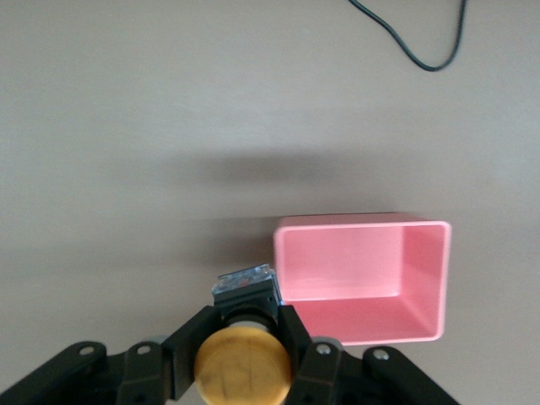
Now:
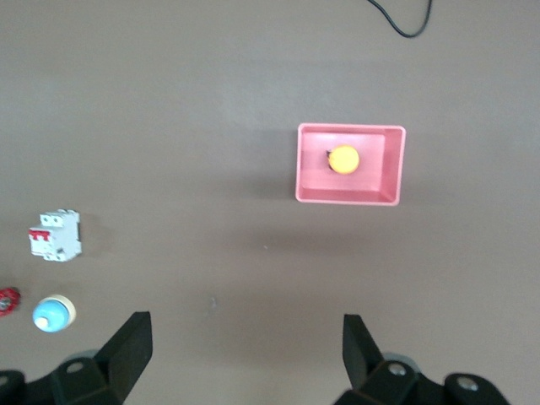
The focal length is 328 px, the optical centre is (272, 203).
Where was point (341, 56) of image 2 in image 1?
[332, 103]
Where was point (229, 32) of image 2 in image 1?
[149, 70]
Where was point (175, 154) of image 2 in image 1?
[78, 266]
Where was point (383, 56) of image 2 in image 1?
[395, 101]
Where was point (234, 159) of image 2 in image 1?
[175, 267]
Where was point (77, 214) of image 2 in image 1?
out of view
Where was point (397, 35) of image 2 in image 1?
[415, 67]
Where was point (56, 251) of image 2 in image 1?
out of view
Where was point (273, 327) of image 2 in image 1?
out of view
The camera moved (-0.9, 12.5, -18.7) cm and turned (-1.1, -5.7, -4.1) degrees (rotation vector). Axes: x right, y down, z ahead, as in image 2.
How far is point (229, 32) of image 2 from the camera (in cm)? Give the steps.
In image 1: (149, 70)
Lens distortion: small
Without the rotation = (149, 70) rotated by (1.1, 5.7, 4.1) degrees = (194, 60)
Shift in x = 194 - 229 = -35 px
Pixels from centre = 194 - 272 = -78 px
Depth = (focal length · move right - pixels from centre · move ahead) / shift = (328 · (-0.9) - (-78) · (-18.7)) / (-35) = (-295.2 - 1458.6) / (-35) = -1753.8 / (-35) = 50.1 cm
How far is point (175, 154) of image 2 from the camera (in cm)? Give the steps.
In image 1: (78, 266)
Lens distortion: small
Without the rotation = (78, 266) rotated by (1.1, 5.7, 4.1) degrees = (117, 244)
Shift in y = 244 - 154 = 90 px
Pixels from centre = 244 - 203 = 41 px
Depth = (focal length · move down - pixels from centre · move ahead) / shift = (328 · 12.5 - 41 · (-18.7)) / 90 = (4100 - (-766.7)) / 90 = 4866.7 / 90 = 54.1 cm
